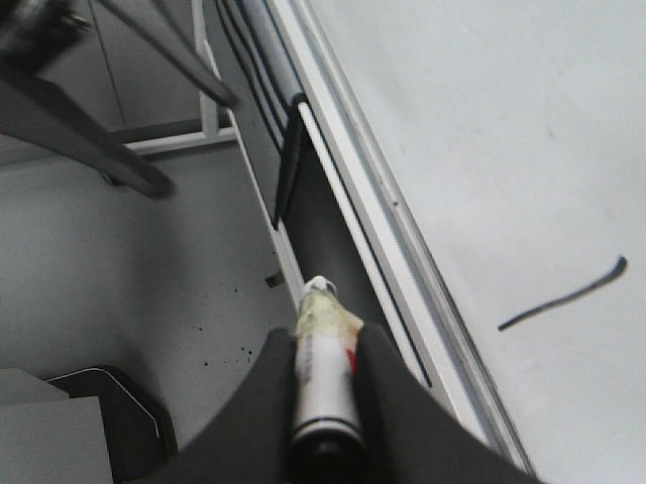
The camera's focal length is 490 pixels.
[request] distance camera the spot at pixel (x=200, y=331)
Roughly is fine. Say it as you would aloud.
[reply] One thousand ninety-two millimetres.
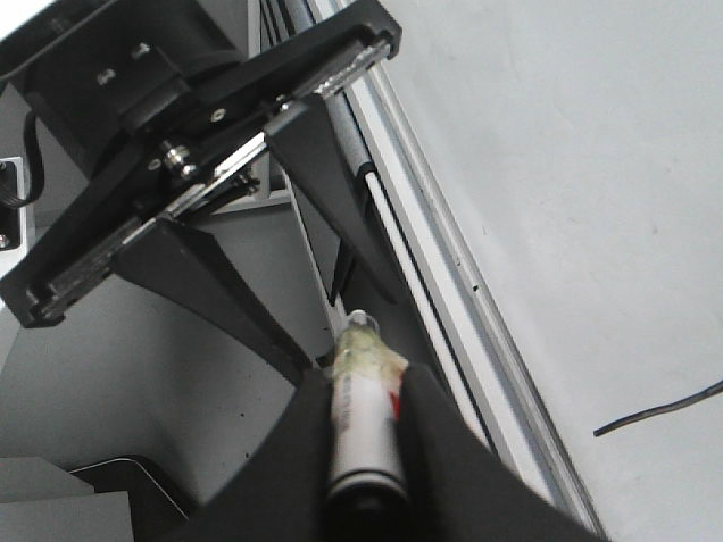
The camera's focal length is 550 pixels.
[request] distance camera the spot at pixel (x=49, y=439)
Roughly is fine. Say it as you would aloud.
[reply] One thousand four millimetres.
